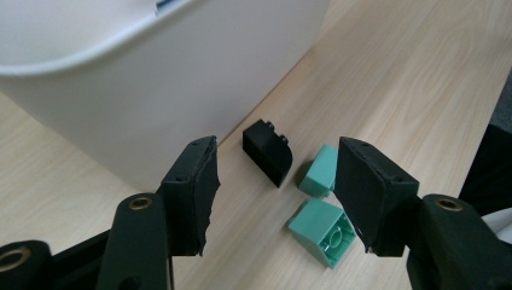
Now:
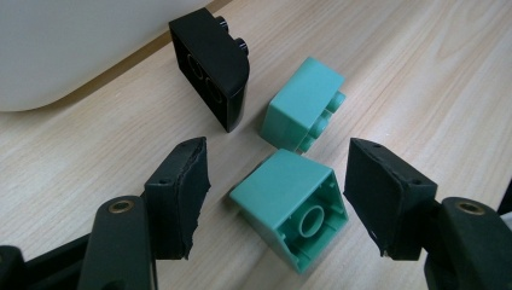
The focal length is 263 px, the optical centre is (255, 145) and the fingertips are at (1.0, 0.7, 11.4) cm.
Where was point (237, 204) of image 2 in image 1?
[291, 231]
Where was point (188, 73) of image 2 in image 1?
[252, 155]
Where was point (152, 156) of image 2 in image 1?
[236, 207]
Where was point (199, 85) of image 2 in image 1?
[259, 161]
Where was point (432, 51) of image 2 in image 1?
[401, 117]
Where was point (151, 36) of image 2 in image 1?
[226, 133]
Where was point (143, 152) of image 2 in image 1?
[231, 205]
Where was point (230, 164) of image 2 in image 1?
[283, 208]
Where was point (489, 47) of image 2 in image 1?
[439, 111]
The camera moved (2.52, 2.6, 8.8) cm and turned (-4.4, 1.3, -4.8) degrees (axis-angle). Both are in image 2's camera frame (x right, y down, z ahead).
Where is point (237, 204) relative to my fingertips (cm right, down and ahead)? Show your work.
In image 1: (291, 231)
Lens distortion: small
With the camera's turn undone = (291, 231) rotated by (4.4, -1.3, 4.8) degrees = (278, 211)
Parallax in x = 278 - 237 = 41 px
Pixels from centre = 278 - 255 = 23 px
Depth = (focal length * move right - pixels from centre * move ahead) / parallax = (263 * 2.52 - 23 * 8.8) / 41 = (662.76 - 202.4) / 41 = 460.36 / 41 = 11.2 cm
Right of the camera = (x - centre x) * depth / focal length = (237 - 255) * 11.2 / 263 = -0.8 cm
Down from the camera = (y - centre y) * depth / focal length = (204 - 145) * 11.2 / 263 = 2.5 cm
From the fingertips = (right, down, depth) - fingertips = (-0.8, 2.5, 11.2) - (1.0, 0.7, 11.4) = (-1.8, 1.8, -0.2) cm
Between the fingers? maybe
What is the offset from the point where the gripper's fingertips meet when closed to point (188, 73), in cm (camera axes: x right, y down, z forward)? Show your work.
In image 1: (252, 155)
Lens distortion: small
With the camera's turn undone = (252, 155) rotated by (4.4, -1.3, 4.8) degrees = (246, 134)
Parallax in y = 134 - 73 = 61 px
Pixels from centre = 134 - 145 = -11 px
Depth = (focal length * move down - pixels from centre * move ahead) / parallax = (263 * 2.6 - (-11) * 8.8) / 61 = (683.8 - (-96.8)) / 61 = 780.6 / 61 = 12.8 cm
Right of the camera = (x - centre x) * depth / focal length = (188 - 255) * 12.8 / 263 = -3.3 cm
Down from the camera = (y - centre y) * depth / focal length = (73 - 145) * 12.8 / 263 = -3.5 cm
From the fingertips = (right, down, depth) - fingertips = (-3.3, -3.5, 12.8) - (1.0, 0.7, 11.4) = (-4.3, -4.2, 1.4) cm
Between the fingers? no
